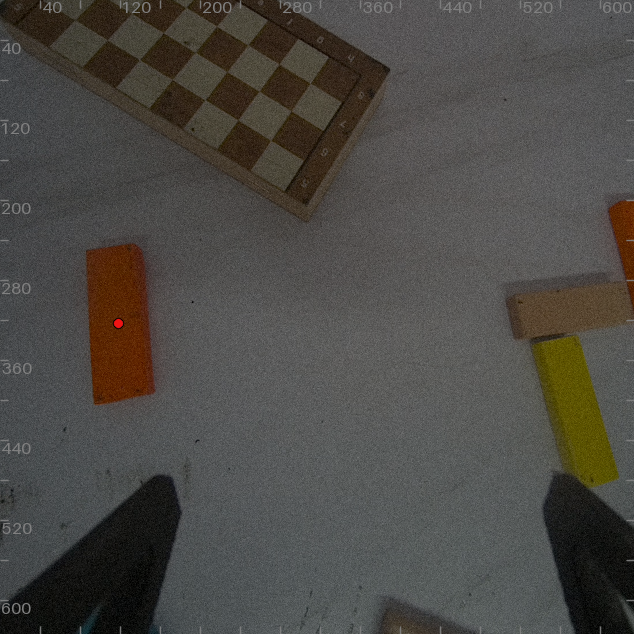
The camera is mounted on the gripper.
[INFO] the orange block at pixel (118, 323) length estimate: 8.8 centimetres
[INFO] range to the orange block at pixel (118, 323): 23.3 centimetres
